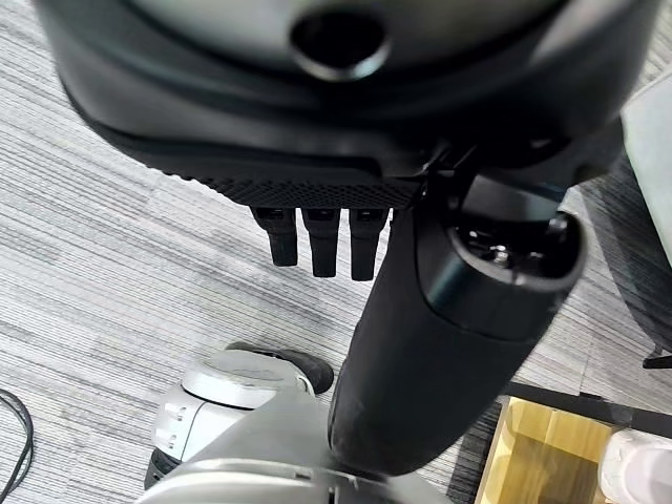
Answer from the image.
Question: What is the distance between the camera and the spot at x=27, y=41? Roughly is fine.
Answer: 48 cm

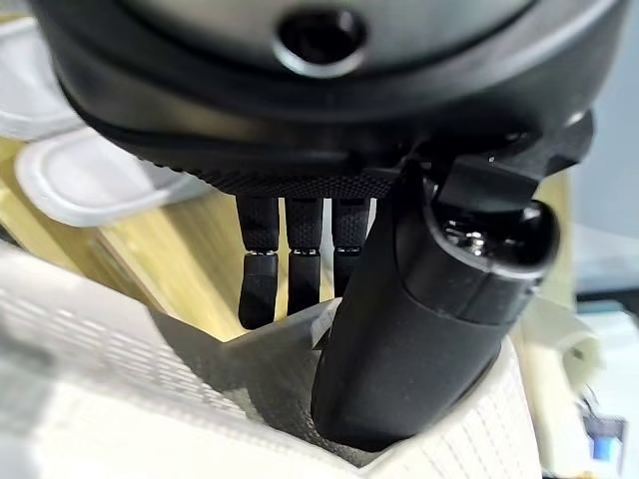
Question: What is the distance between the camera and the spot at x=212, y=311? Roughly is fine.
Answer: 41 cm

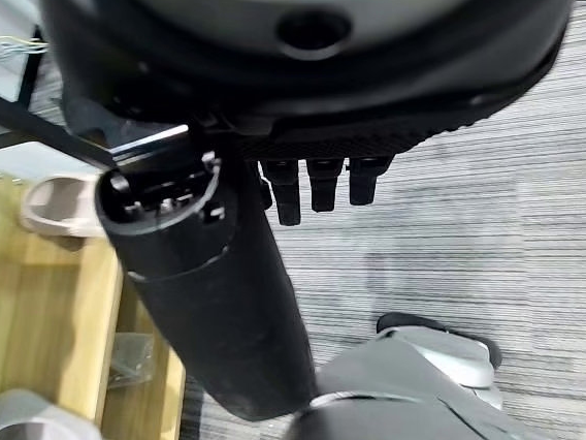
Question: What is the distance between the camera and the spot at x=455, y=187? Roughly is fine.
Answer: 60 cm

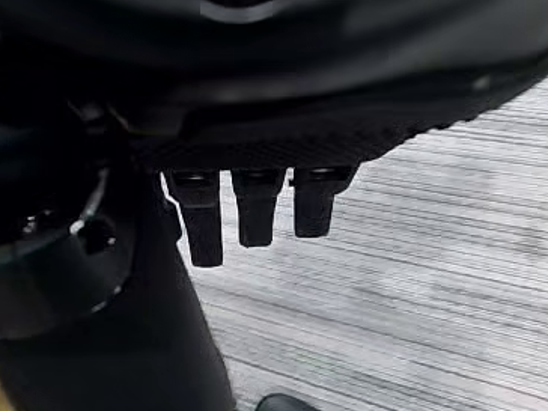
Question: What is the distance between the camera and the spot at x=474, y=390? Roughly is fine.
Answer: 54 cm

